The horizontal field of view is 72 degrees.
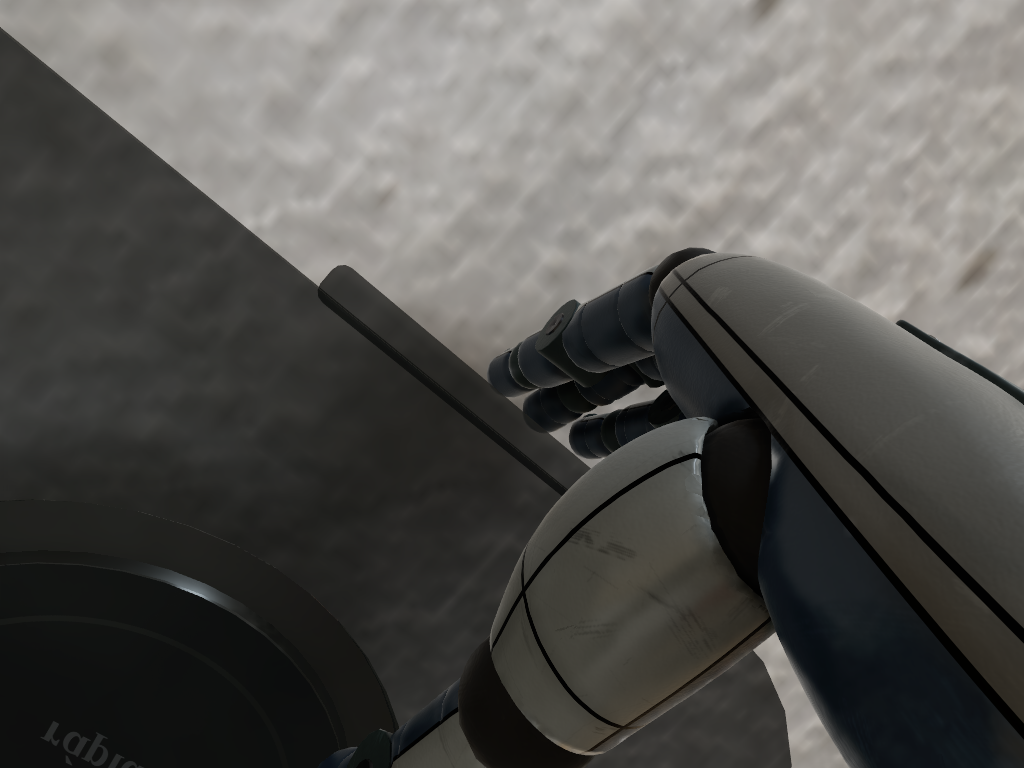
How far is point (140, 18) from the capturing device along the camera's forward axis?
0.25 meters

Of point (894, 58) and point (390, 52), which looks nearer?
point (390, 52)

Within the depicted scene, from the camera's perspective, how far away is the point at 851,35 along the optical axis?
0.29 metres

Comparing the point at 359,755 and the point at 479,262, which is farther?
the point at 479,262

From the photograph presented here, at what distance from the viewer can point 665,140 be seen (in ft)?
0.94

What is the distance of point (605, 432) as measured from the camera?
0.20 m

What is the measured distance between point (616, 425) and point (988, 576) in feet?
0.47

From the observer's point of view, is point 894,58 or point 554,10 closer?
point 554,10

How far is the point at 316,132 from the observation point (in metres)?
0.27

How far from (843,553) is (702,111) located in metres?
0.26

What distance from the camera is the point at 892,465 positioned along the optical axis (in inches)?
2.56

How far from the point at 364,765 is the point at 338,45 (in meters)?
0.24

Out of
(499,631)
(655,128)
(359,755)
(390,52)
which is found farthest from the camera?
(655,128)

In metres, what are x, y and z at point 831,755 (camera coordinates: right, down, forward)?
(0.171, 0.199, 0.375)

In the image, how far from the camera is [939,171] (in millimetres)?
306

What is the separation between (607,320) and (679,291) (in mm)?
33

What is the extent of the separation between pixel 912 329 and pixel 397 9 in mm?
236

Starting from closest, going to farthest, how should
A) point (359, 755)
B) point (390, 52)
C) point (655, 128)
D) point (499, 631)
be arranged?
1. point (499, 631)
2. point (359, 755)
3. point (390, 52)
4. point (655, 128)

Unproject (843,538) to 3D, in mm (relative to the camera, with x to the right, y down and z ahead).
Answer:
(31, 14, 64)

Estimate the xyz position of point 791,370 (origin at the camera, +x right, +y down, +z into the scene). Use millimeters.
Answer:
(33, -2, 83)

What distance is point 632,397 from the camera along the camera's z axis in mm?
311

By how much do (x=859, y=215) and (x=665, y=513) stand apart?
27.7 centimetres

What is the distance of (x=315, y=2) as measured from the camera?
257 mm
